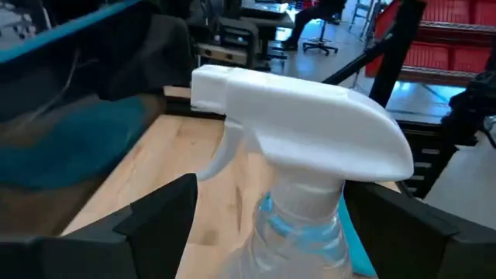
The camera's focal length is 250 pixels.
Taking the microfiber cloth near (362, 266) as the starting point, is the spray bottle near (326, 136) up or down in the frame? Up.
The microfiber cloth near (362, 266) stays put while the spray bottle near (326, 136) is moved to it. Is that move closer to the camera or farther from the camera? Farther.
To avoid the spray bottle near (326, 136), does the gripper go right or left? Left.
